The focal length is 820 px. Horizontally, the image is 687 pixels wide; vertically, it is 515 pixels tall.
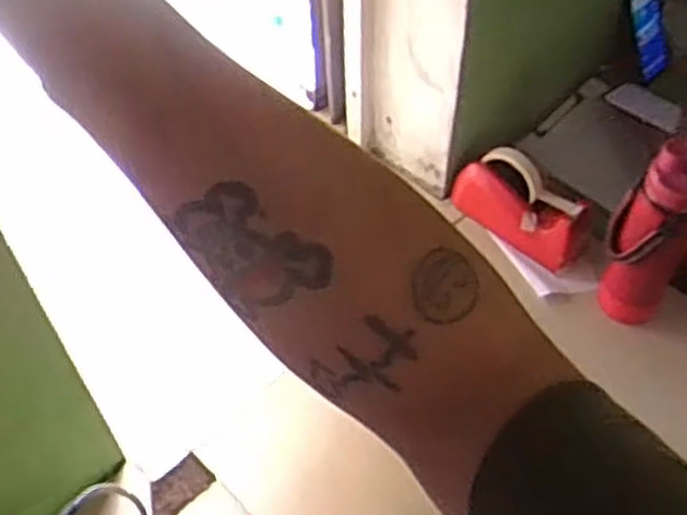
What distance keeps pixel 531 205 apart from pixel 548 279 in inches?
4.14

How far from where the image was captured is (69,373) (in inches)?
31.06

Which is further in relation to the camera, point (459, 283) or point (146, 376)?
point (146, 376)

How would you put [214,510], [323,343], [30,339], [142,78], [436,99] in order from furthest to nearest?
[436,99]
[214,510]
[30,339]
[323,343]
[142,78]

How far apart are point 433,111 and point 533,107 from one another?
261mm

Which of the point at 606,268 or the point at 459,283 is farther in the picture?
the point at 606,268

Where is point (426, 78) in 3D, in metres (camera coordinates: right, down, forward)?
(0.107, -0.232, 1.062)

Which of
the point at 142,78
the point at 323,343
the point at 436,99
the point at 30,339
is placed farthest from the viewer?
the point at 436,99

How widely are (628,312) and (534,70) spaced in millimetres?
405

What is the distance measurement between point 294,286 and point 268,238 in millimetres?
20

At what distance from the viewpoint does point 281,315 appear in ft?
0.992

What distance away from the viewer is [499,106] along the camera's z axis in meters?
1.259

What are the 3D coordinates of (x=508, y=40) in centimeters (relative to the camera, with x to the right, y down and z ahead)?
(24.1, -31.7, 119.9)

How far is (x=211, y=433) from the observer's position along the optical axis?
0.973m

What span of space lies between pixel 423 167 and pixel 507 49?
0.217 m

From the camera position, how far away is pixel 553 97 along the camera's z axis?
130.2cm

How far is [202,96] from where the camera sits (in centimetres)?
27.1

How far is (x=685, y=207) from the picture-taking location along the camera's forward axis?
90.7 cm

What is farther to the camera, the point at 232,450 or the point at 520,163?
the point at 520,163

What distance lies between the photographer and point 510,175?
113.1cm

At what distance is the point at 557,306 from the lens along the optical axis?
1.103 m

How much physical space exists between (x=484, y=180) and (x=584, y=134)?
0.276 m

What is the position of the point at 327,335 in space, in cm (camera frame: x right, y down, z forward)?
(-0.6, 2.8, 29.9)
